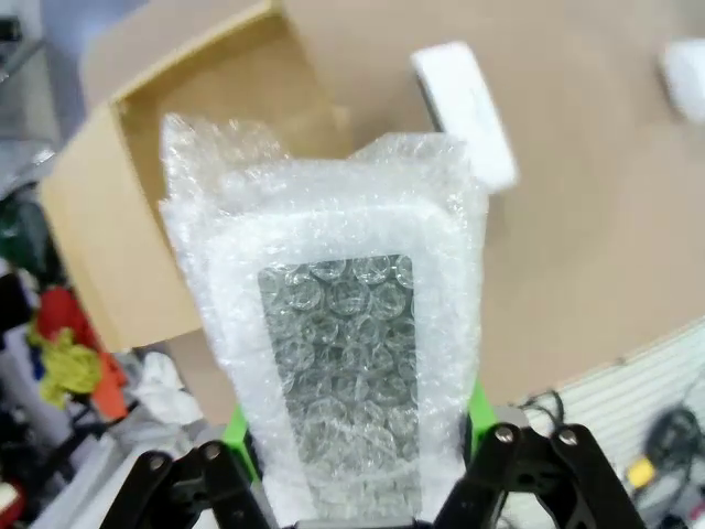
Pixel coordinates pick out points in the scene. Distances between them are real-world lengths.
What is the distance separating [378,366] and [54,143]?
1.826m

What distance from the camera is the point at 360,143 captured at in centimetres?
39.0

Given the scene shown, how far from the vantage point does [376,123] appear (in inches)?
15.12

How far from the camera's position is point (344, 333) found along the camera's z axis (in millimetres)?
99

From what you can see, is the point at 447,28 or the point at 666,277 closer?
the point at 447,28

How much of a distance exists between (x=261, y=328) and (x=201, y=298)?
0.018 metres

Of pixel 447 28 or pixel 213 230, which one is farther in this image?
pixel 447 28

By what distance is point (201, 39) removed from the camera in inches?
11.26

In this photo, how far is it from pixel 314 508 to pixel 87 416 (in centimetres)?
187.9

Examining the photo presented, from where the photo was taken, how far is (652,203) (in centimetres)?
38.3

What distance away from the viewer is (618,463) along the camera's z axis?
62.6 cm

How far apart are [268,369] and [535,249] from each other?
1.239ft

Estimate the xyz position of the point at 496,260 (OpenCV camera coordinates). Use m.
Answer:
(0.150, -0.011, 0.411)

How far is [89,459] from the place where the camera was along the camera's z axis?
142.0cm

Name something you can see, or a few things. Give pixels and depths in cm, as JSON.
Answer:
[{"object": "parcel", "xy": [336, 364], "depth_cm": 10.2}, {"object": "box", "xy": [98, 243], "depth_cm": 37.6}, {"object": "white clock", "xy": [468, 110], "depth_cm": 30.9}]

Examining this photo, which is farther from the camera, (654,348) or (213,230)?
(654,348)

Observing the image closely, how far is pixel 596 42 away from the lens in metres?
0.344

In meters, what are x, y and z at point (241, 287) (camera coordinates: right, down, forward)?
(-0.028, 0.004, 0.094)
